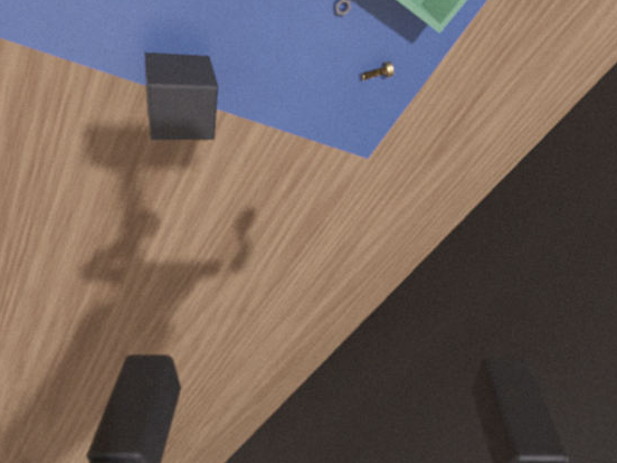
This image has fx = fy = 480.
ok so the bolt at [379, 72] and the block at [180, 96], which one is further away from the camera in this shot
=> The bolt.
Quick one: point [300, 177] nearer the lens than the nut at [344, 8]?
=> No.
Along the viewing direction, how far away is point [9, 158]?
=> 32.7 cm.
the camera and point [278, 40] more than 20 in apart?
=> No.
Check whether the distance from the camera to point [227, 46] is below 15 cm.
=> No.
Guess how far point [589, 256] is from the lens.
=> 61.5 cm.
